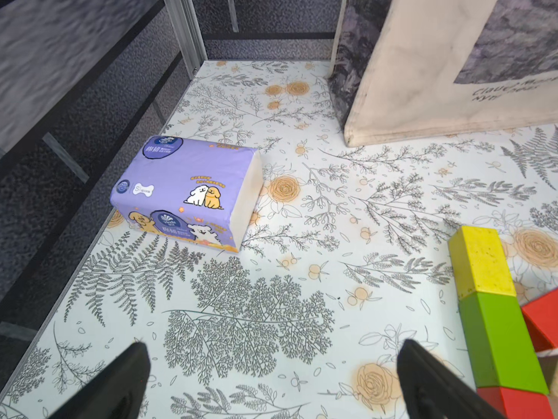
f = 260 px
the surface at [496, 117] camera depth = 33.2 centimeters.
Distance (the surface at [50, 338], the surface at [414, 110]) = 45.1 centimeters.
real distance the surface at [348, 199] to the surface at [496, 117] = 21.9 centimeters.
camera depth of the surface at [348, 199] = 30.4 centimeters.
